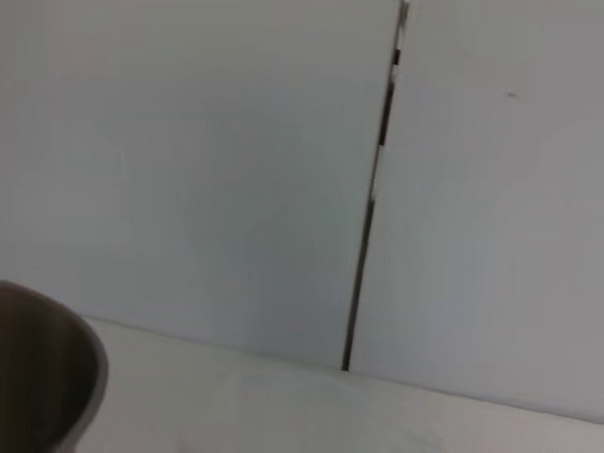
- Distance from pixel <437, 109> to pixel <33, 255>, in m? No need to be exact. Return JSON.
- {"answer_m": 0.34}
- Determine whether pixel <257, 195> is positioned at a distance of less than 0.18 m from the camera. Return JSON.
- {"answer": false}
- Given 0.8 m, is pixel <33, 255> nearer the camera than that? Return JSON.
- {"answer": true}
